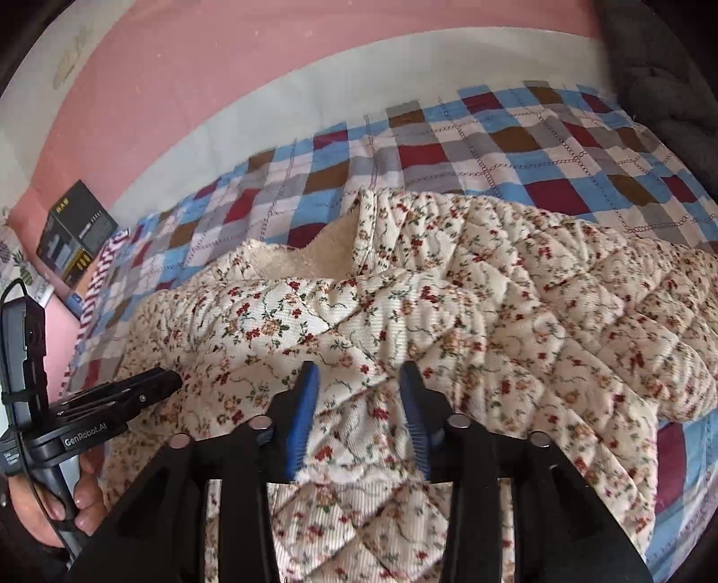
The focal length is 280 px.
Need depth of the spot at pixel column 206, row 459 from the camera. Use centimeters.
About 6.4 centimeters
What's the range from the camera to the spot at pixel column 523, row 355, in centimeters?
About 13.6 centimeters
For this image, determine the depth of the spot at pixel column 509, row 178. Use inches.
About 11.2 inches
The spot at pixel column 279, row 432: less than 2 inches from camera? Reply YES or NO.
NO
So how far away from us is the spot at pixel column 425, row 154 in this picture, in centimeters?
About 36.4 centimeters
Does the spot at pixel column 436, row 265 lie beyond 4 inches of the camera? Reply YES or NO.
YES
